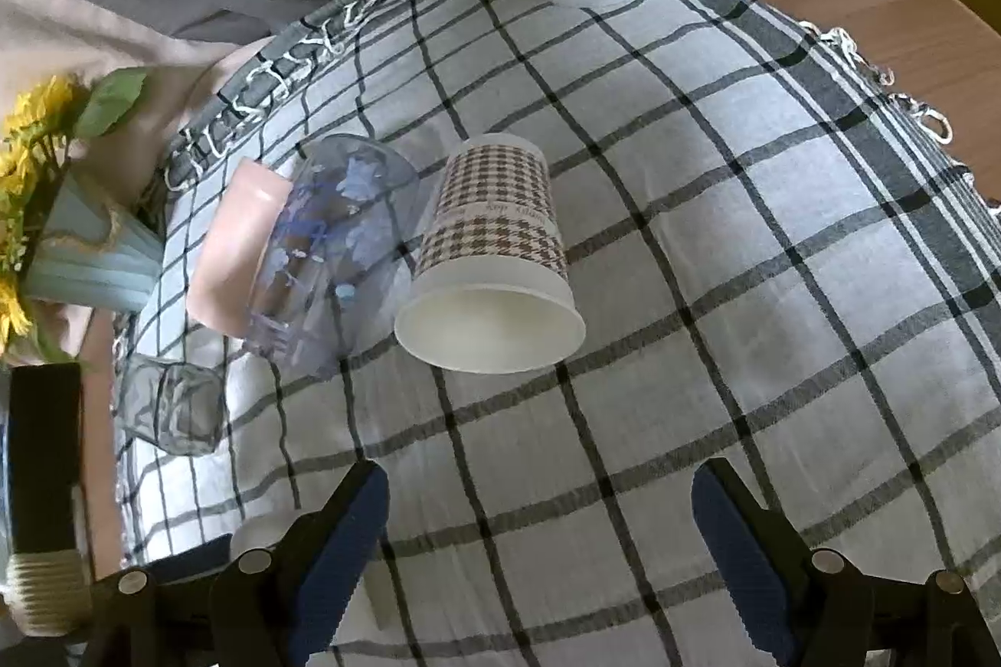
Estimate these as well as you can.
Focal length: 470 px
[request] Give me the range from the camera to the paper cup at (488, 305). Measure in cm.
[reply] Close to 18.5 centimeters.
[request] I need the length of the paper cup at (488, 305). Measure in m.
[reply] around 0.101 meters
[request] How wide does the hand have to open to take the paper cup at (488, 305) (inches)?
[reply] About 2.3 inches across.
